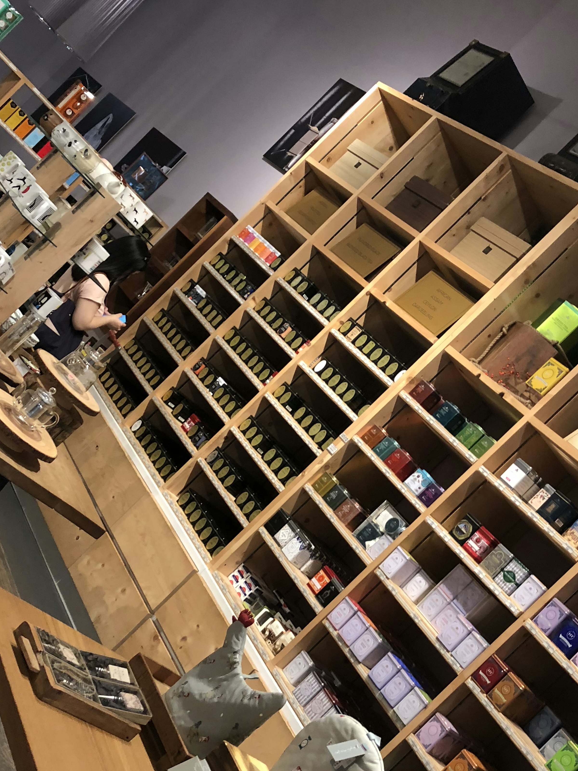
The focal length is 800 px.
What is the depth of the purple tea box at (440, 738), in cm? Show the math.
Edge pixels: (425, 722), (456, 754)
Actual size ≈ 15.8 cm
Apparent size = sqrt((456 - 425)^2 + (754 - 722)^2) = 45 px
Distance from the camera = focal length * actual size / apparent size = 800 * 15.8 / 45 = 280.9 cm
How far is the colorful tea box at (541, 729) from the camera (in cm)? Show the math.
Edge pixels: (530, 739), (555, 714)
Actual size ≈ 11.8 cm
Apparent size = sqrt((555 - 530)^2 + (739 - 714)^2) = 35 px
Distance from the camera = focal length * actual size / apparent size = 800 * 11.8 / 35 = 269.7 cm
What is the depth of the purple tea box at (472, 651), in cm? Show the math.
Edge pixels: (456, 661), (482, 636)
Actual size ≈ 13.1 cm
Apparent size = sqrt((482 - 456)^2 + (661 - 636)^2) = 36 px
Distance from the camera = focal length * actual size / apparent size = 800 * 13.1 / 36 = 291.1 cm
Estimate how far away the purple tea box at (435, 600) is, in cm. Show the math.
Edge pixels: (422, 614), (447, 590)
Actual size ≈ 13.6 cm
Apparent size = sqrt((447 - 422)^2 + (614 - 590)^2) = 35 px
Distance from the camera = focal length * actual size / apparent size = 800 * 13.6 / 35 = 310.9 cm
